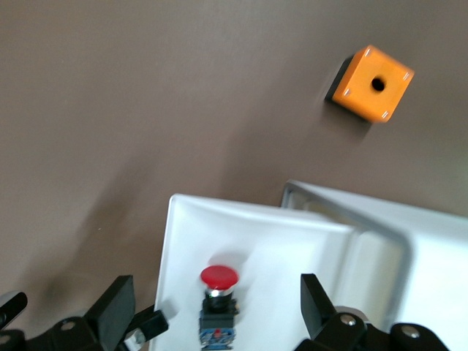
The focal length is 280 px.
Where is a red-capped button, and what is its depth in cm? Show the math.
Position in the image: (218, 277)
Opposite edges: (201, 277), (238, 277)
Size in pixels = 238 - 201 = 37 px
Actual size: about 3.5 cm
Distance = focal length * actual size / size in pixels = 280 * 3.5 / 37 = 26.5 cm
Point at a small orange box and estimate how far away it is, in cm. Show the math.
Position in the image: (369, 85)
Opposite edges: (341, 68), (399, 99)
Size in pixels = sqrt((399 - 341)^2 + (99 - 68)^2) = 66 px
Actual size: about 9.7 cm
Distance = focal length * actual size / size in pixels = 280 * 9.7 / 66 = 41.2 cm
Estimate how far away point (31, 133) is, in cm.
40.8
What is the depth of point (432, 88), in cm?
45.4
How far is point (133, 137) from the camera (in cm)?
42.2
